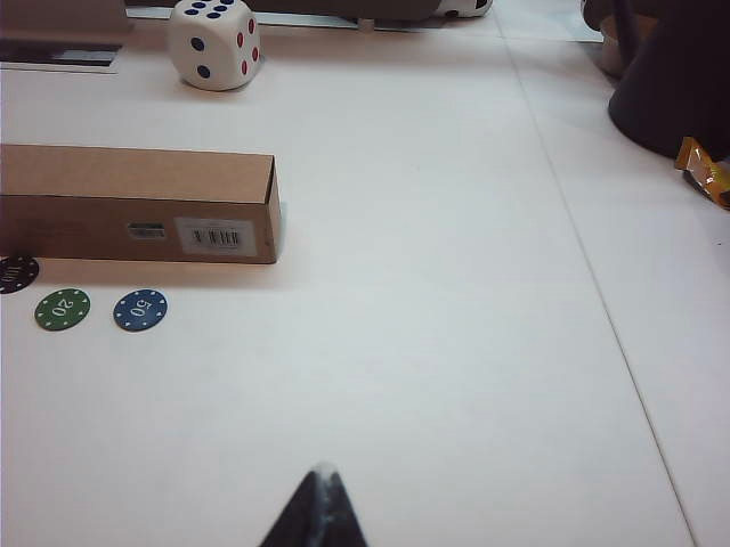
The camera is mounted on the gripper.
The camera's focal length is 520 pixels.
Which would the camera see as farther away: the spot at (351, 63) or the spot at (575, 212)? spot at (351, 63)
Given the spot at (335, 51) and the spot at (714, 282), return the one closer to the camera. spot at (714, 282)
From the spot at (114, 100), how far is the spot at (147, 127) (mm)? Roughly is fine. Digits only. 68
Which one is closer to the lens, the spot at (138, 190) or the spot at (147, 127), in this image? spot at (138, 190)
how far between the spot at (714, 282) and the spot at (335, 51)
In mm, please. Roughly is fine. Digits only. 519
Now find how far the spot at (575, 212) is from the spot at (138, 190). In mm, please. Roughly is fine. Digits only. 391
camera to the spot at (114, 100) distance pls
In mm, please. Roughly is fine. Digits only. 588
